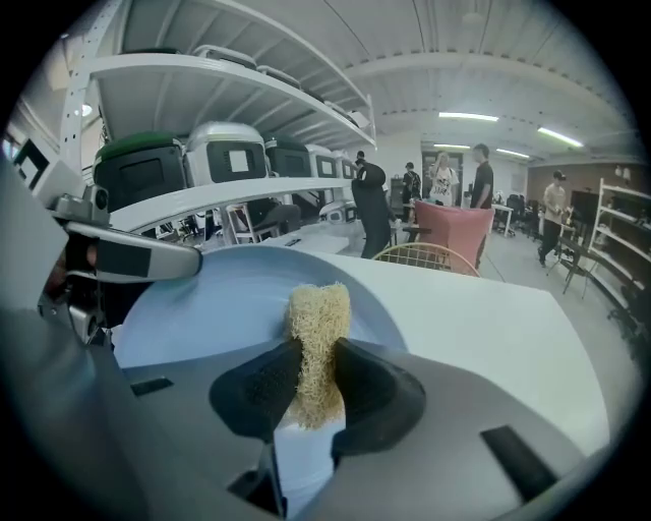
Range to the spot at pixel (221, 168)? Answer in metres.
0.413 metres

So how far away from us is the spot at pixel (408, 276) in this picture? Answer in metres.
0.342 metres

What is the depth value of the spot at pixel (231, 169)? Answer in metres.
0.441 metres

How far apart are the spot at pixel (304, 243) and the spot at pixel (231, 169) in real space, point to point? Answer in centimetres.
66.3 centimetres

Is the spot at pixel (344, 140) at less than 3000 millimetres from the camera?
yes

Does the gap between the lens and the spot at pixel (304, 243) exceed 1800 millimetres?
no

